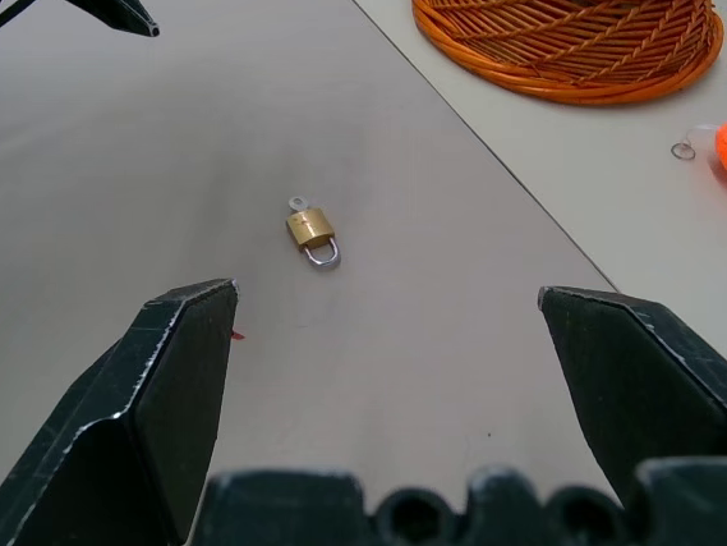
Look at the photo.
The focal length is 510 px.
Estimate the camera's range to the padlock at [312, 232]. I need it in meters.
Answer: Approximately 0.295 m.
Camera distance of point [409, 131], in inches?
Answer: Approximately 14.7 in.
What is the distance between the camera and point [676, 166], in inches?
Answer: Approximately 14.5 in.
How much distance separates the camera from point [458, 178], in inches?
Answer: Approximately 13.7 in.
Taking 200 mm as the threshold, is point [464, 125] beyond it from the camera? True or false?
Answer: True.
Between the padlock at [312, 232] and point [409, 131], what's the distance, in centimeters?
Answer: Approximately 13.1 cm.
